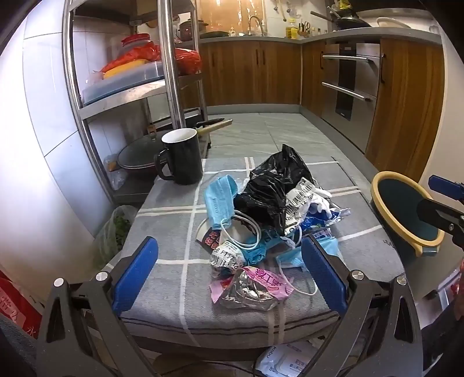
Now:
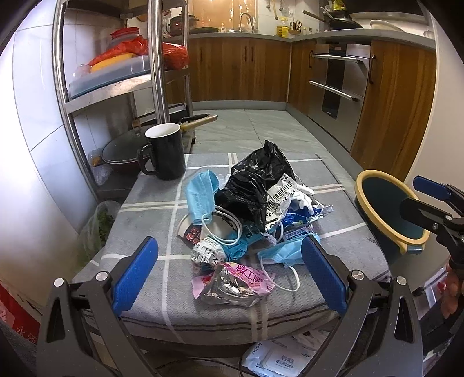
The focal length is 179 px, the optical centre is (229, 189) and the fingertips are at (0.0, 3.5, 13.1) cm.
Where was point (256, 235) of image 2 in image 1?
[275, 239]
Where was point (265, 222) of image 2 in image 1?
[285, 226]
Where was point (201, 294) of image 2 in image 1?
[219, 298]
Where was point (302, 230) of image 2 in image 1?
[319, 233]
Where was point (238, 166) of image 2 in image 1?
[256, 171]
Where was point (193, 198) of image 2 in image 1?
[212, 203]
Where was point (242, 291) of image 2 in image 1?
[261, 294]
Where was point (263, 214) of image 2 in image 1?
[282, 218]
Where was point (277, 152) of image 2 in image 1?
[294, 156]
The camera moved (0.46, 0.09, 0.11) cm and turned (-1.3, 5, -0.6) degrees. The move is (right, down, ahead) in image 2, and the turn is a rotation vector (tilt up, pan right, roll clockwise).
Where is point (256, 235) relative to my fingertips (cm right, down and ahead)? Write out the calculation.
Match in image 1: (275, 239)
Lens distortion: small
Without the rotation = (275, 239) rotated by (1.3, -5, 0.6) degrees = (258, 234)
Parallax in x = 258 - 256 = 2 px, too small to triangulate
Depth ≈ 25.4 cm
Right of the camera ≈ 3.9 cm
Down from the camera ≈ 6.7 cm
From the fingertips = (right, down, depth) - fingertips = (3.9, 6.7, 25.4) - (0.0, 3.5, 13.1) = (3.9, 3.2, 12.3) cm
Between the fingers? no
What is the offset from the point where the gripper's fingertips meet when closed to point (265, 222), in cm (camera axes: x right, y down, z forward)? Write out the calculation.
Match in image 1: (285, 226)
Lens distortion: small
Without the rotation = (285, 226) rotated by (1.3, -5, 0.6) degrees = (268, 221)
Parallax in x = 268 - 265 = 3 px, too small to triangulate
Depth ≈ 19.1 cm
Right of the camera = (x - centre x) × depth / focal length = (265 - 229) × 19.1 / 179 = 3.8 cm
Down from the camera = (y - centre y) × depth / focal length = (222 - 189) × 19.1 / 179 = 3.5 cm
From the fingertips = (right, down, depth) - fingertips = (3.8, 3.5, 19.1) - (0.0, 3.5, 13.1) = (3.8, 0.0, 6.0) cm
Between the fingers? no
